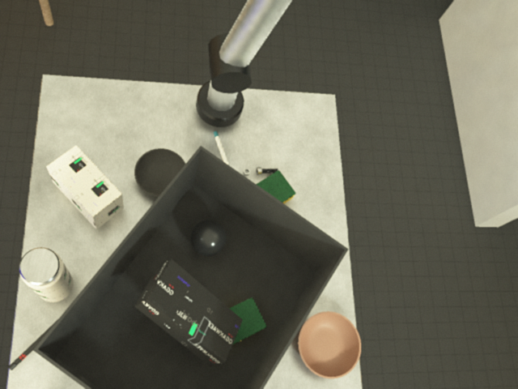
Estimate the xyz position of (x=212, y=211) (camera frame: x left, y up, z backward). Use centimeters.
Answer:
(9.0, -3.4, -105.8)

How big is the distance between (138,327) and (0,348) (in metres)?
0.810

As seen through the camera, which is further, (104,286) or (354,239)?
(354,239)

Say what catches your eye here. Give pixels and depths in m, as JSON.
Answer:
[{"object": "bowl", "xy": [157, 170], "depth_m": 1.064}]

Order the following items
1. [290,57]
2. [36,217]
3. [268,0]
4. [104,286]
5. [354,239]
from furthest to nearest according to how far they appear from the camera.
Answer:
[290,57] > [354,239] > [36,217] > [104,286] > [268,0]

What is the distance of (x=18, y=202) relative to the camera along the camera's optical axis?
1.696 meters

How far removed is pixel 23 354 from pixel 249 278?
40.5 centimetres

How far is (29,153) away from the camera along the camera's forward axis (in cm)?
175.5

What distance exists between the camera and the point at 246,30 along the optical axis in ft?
2.855

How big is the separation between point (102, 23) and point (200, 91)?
1051mm

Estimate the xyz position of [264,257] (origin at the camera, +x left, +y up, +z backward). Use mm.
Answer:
(-10, -120, -1046)

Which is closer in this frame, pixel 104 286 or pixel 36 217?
pixel 104 286

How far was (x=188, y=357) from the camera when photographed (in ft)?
3.144

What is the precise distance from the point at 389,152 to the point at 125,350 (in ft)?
4.426

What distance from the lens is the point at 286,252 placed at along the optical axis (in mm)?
1058

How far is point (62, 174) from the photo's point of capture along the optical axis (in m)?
0.951

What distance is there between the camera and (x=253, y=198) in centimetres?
95.2

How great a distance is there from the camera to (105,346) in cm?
93.9
